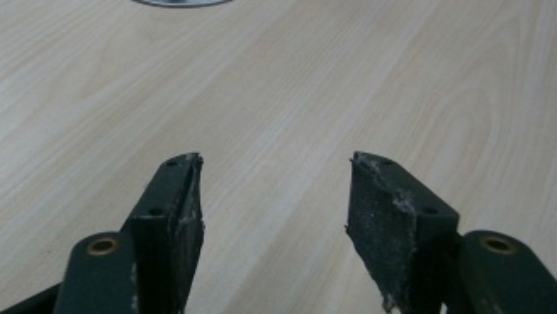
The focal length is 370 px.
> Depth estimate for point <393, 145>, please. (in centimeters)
Approximately 19.8 centimeters.
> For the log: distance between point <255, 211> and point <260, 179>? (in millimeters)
Around 17 millimeters, point to point.
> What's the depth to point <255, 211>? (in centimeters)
It's about 17.0 centimeters away.
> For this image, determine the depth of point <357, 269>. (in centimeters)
Depth: 16.0 centimeters.
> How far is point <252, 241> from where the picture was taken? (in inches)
The camera is 6.4 inches from point <252, 241>.
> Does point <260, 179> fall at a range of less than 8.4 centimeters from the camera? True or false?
false
